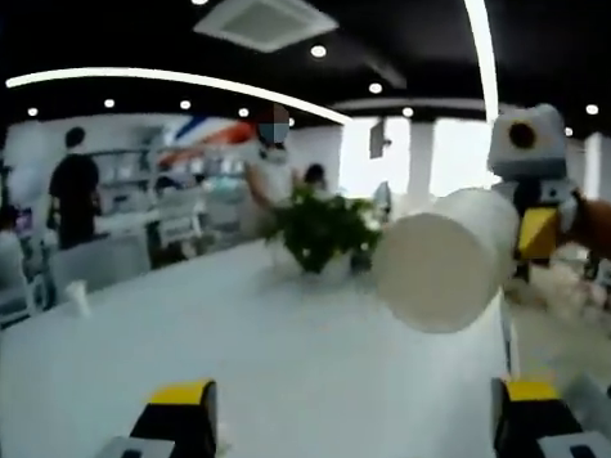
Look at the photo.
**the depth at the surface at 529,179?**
Approximately 188 millimeters.

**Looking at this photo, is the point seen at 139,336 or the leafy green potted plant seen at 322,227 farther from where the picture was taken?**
The leafy green potted plant.

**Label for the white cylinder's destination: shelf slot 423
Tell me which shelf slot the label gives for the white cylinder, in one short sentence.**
The label gives shelf slot 423 for the white cylinder.

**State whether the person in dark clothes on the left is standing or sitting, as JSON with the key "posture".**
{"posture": "standing"}

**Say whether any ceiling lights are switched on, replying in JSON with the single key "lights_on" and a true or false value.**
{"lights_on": true}

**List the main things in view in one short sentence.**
In view are a white table, a leafy green plant, a white cylindrical object, black-and-yellow gripper fingers, several people, shelves and ceiling lights.

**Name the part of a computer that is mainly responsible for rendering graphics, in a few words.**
The graphics processing unit (GPU)

